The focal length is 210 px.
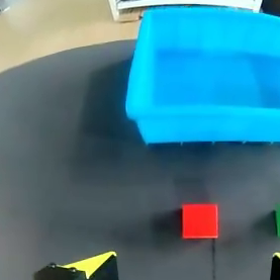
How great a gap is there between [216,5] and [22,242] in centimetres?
187.9

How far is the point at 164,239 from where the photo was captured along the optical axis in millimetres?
188

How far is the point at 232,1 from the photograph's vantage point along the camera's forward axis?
4.242ft

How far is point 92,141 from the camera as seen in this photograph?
253mm

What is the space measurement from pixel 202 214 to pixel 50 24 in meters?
2.31

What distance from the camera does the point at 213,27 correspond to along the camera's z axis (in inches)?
9.60

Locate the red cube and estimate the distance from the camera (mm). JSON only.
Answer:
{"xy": [200, 220], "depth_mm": 164}

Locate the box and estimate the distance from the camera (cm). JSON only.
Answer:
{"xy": [235, 122], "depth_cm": 17.6}

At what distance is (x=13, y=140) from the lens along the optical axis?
11.34 inches

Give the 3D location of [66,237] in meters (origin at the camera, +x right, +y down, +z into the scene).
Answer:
(-0.087, 0.102, 0.209)

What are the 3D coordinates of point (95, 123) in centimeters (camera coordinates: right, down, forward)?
(-5.6, -2.1, 26.3)

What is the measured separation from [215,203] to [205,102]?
0.12 m

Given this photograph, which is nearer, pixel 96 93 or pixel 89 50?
pixel 96 93

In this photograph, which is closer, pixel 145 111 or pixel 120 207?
pixel 145 111

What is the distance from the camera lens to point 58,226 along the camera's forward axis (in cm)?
21.7

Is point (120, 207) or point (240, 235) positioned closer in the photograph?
point (240, 235)

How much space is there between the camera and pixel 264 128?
0.585ft

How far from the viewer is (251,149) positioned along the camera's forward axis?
209mm

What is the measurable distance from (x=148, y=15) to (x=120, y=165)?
18.2 centimetres
